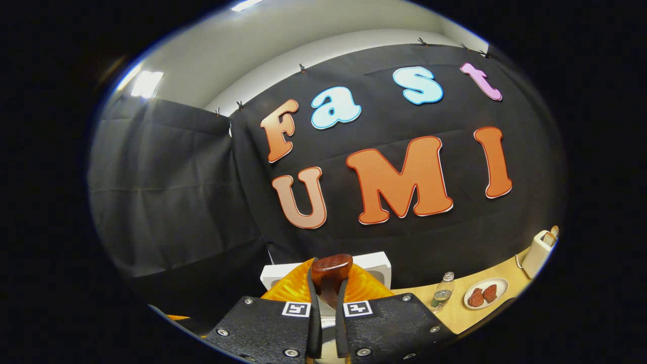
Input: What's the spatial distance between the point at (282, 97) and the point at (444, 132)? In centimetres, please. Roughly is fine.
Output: 83
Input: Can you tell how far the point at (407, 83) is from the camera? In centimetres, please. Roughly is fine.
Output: 49
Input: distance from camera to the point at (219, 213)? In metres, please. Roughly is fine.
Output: 0.72
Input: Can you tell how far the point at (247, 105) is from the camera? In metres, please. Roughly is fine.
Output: 0.91
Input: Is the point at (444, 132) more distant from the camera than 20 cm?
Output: yes
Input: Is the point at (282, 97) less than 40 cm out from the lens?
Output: no
